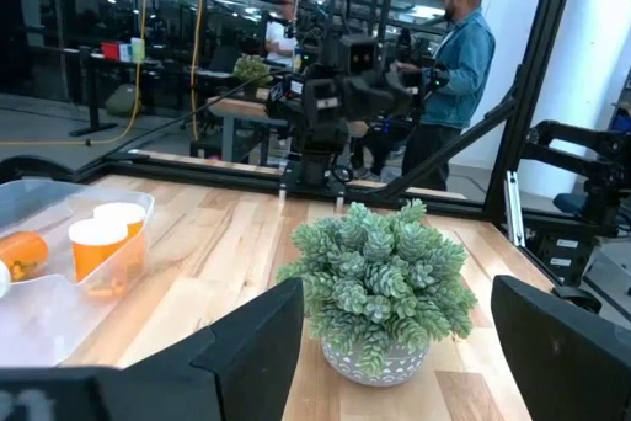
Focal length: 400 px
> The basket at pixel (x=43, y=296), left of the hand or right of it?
Left
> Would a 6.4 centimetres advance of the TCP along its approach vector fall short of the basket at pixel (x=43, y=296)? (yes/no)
Yes
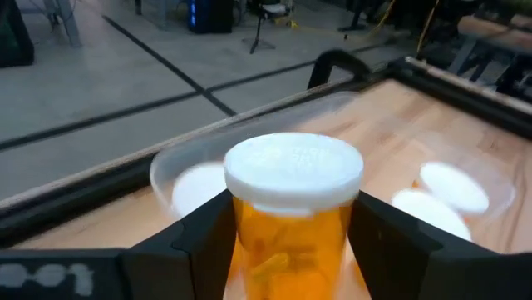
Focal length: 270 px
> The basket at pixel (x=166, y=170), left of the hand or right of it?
Left
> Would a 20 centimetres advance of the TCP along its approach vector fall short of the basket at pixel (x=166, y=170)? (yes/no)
No
